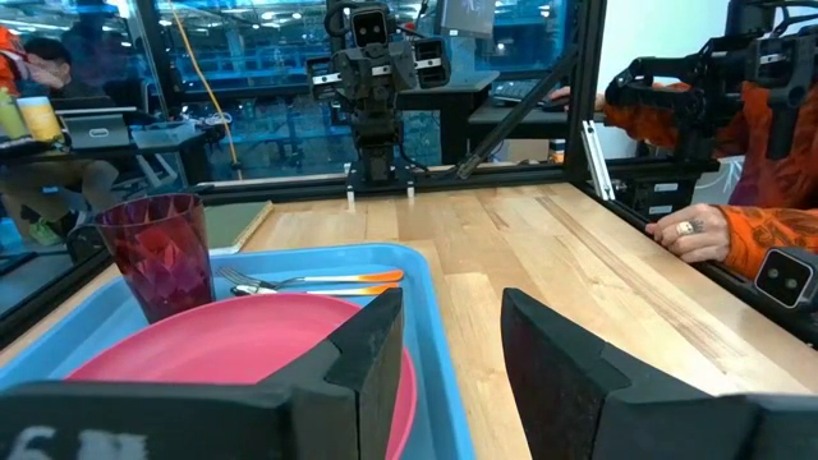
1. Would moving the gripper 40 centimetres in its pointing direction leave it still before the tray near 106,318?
No
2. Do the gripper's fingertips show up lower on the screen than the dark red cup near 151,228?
Yes.
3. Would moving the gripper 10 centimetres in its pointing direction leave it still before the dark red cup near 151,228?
Yes
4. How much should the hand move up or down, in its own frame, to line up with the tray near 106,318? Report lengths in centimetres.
The gripper's vertical error to the tray near 106,318, expressed in its own frame, is 16.5 centimetres down.
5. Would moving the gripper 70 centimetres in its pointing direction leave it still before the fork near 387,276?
No
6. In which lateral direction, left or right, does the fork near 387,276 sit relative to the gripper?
I'd say left.
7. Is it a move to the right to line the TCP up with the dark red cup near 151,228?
No
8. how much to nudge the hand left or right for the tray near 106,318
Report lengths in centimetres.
I'd say 31.8 centimetres left.
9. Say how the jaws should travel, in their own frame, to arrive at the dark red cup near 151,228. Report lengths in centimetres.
It's 24.4 centimetres left, 6.5 centimetres down and 24.7 centimetres forward.
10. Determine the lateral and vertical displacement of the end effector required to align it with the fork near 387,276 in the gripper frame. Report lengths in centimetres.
In the end effector's frame, pointing the fingers straight at the fork near 387,276 calls for a shift of 3.9 centimetres left and 15.0 centimetres down.
